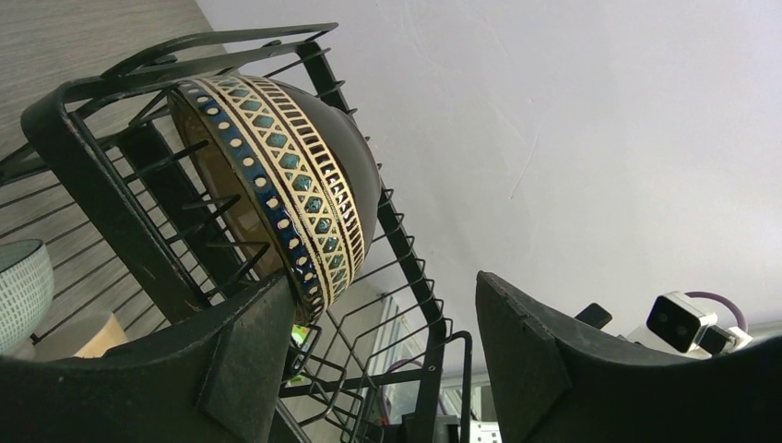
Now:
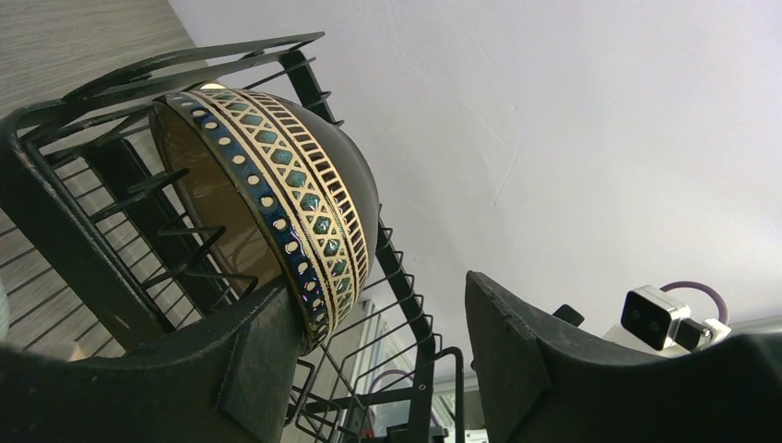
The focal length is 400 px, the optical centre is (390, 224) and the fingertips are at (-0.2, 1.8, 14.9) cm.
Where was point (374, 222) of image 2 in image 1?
[373, 203]
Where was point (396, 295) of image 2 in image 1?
[407, 278]
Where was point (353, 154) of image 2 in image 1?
[354, 138]
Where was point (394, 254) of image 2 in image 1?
[405, 238]
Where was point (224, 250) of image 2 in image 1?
[240, 220]
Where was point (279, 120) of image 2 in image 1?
[278, 105]
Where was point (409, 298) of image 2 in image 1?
[420, 281]
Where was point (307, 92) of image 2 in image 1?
[322, 81]
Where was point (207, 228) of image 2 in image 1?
[222, 198]
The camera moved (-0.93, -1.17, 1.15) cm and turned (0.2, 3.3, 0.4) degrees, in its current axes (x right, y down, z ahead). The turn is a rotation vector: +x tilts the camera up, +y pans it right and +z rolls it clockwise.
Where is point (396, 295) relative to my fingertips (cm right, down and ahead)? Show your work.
Same point in image 1: (407, 278)
Lens distortion: small
With the camera's turn undone = (407, 278) rotated by (-0.2, -3.3, -0.4) degrees = (384, 279)
Disparity in y = 279 − 295 = -16 px
Pixels from centre = 279 − 224 = 55 px
Depth = (focal length × move down − pixels from centre × move ahead) ÷ disparity = (400 × (-1.17) − 55 × 1.15) ÷ (-16) = (-468 − 63.25) ÷ (-16) = -531.25 ÷ (-16) = 33.2 cm
Right of the camera = (x − centre x) × depth ÷ focal length = (396 − 390) × 33.2 ÷ 400 = 0.5 cm
Down from the camera = (y − centre y) × depth ÷ focal length = (295 − 224) × 33.2 ÷ 400 = 5.9 cm
From the fingertips = (right, down, depth) − fingertips = (0.5, 5.9, 33.2) − (-0.2, 1.8, 14.9) = (0.7, 4.1, 18.3) cm
Between the fingers? no
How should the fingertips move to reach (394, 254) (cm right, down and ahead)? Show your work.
Same point in image 1: (405, 238)
Lens distortion: small
With the camera's turn undone = (405, 238) rotated by (-0.2, -3.3, -0.4) degrees = (382, 239)
Disparity in y = 239 − 254 = -15 px
Pixels from centre = 239 − 224 = 15 px
Depth = (focal length × move down − pixels from centre × move ahead) ÷ disparity = (400 × (-1.17) − 15 × 1.15) ÷ (-15) = (-468 − 17.25) ÷ (-15) = -485.25 ÷ (-15) = 32.4 cm
Right of the camera = (x − centre x) × depth ÷ focal length = (394 − 390) × 32.4 ÷ 400 = 0.3 cm
Down from the camera = (y − centre y) × depth ÷ focal length = (254 − 224) × 32.4 ÷ 400 = 2.4 cm
From the fingertips = (right, down, depth) − fingertips = (0.3, 2.4, 32.4) − (-0.2, 1.8, 14.9) = (0.5, 0.6, 17.5) cm
Between the fingers? no
